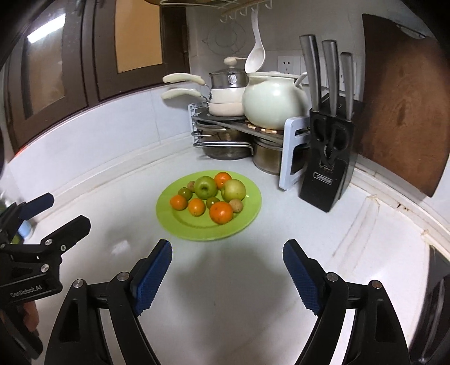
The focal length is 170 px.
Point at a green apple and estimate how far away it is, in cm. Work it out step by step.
Position in the image: (205, 188)
Opposite edges: (194, 191), (215, 183)
Span in the image = √((215 - 194)² + (191 - 183)²) = 22 px
True span ≈ 4.7 cm
Distance from the camera = focal length · true span / span in the image = 170 · 4.7 / 22 = 36.3 cm
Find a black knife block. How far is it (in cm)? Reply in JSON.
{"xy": [325, 183], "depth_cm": 30.7}
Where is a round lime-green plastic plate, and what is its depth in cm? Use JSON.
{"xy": [185, 226], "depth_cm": 31.1}
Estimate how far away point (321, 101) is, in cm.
23.3
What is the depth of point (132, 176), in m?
0.498
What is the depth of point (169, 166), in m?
0.531
